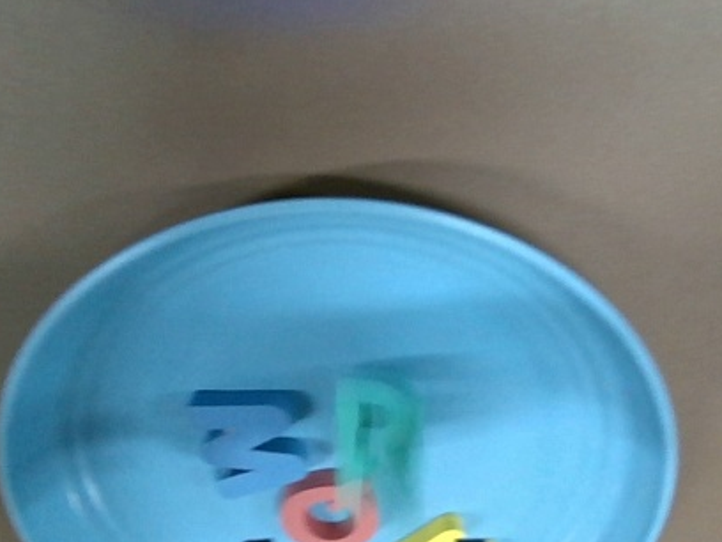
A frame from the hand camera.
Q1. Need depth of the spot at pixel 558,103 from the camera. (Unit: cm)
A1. 17.1

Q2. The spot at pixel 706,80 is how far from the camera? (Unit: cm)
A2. 16.8

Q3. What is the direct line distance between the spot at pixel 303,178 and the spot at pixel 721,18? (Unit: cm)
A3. 10.9

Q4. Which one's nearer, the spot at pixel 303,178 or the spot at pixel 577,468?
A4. spot at pixel 303,178

